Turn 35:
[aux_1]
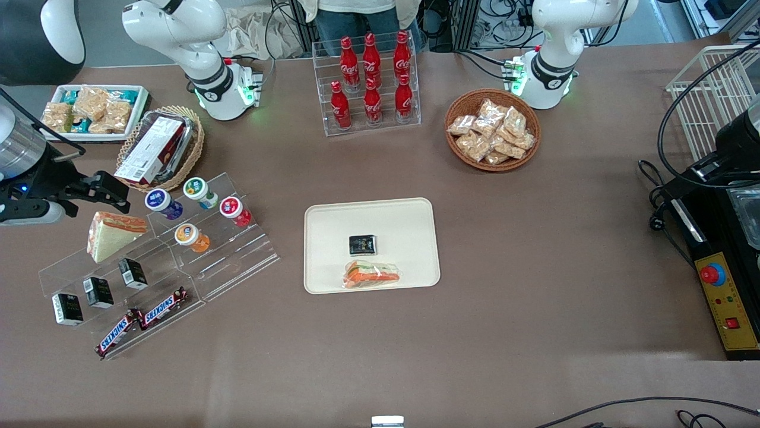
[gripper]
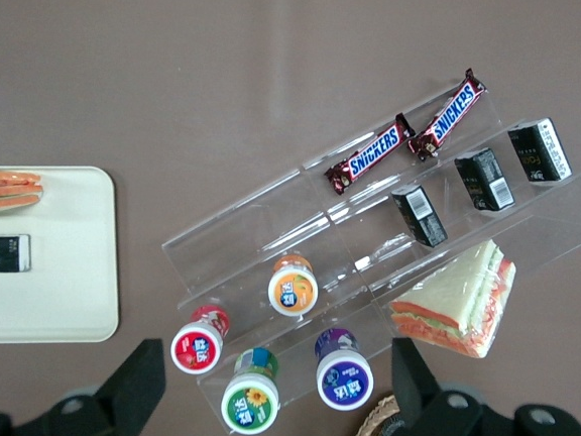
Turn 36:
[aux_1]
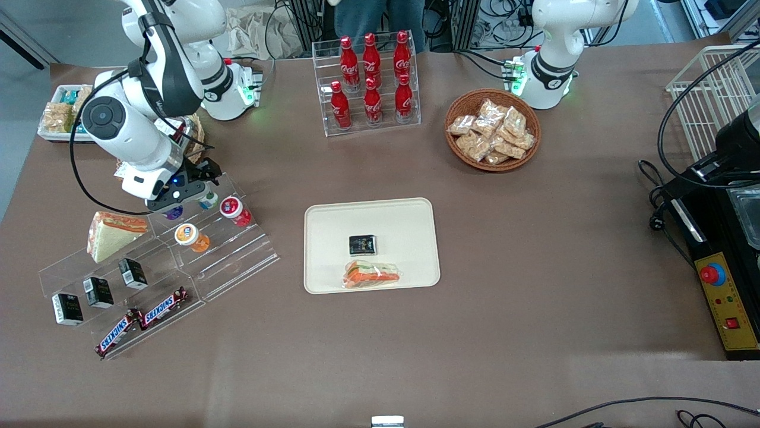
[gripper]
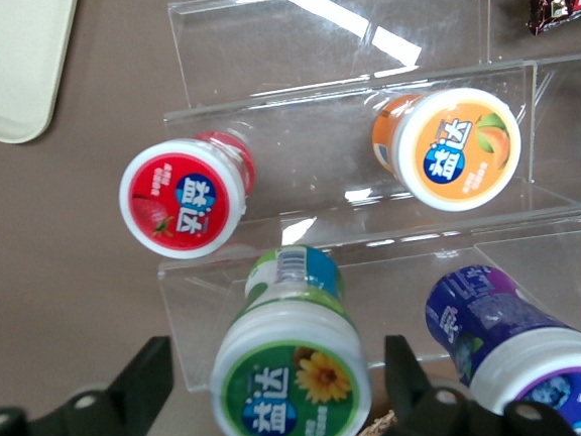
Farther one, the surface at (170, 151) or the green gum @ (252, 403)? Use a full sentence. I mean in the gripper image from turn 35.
Between the surface at (170, 151) and the green gum @ (252, 403), the greater distance from the camera belongs to the surface at (170, 151).
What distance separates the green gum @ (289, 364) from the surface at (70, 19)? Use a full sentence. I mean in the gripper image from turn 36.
The estimated distance from the surface at (70, 19) to the green gum @ (289, 364) is 32.6cm.
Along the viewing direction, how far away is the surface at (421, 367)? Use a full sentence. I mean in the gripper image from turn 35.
The range from the camera to the surface at (421, 367) is 11.4cm.
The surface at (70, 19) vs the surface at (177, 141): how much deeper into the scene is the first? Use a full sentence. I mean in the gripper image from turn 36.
The surface at (70, 19) sits deeper in the scene than the surface at (177, 141), by 13.5cm.
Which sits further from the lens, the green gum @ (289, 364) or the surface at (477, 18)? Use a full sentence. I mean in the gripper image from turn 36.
In terms of distance to the camera, between the surface at (477, 18) and the green gum @ (289, 364) the larger belongs to the surface at (477, 18).
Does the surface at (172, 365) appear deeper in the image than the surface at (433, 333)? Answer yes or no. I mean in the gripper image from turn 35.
yes
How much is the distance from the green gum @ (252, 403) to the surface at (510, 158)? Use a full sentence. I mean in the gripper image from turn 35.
The 3D distance between the green gum @ (252, 403) and the surface at (510, 158) comes to 47.4cm.
